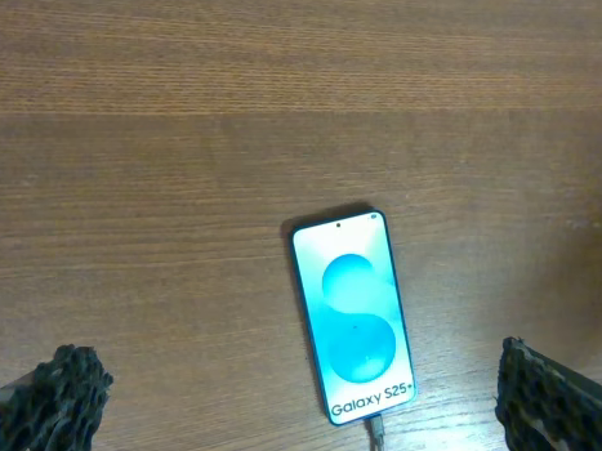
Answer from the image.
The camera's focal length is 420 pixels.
How far must the arm move sideways so the gripper is aligned with the phone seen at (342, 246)? [m] Format: JSON Count right as positive.
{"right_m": 0.029}

Distance the end effector must still advance to come level with the phone? [m] Format: JSON
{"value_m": 0.201}

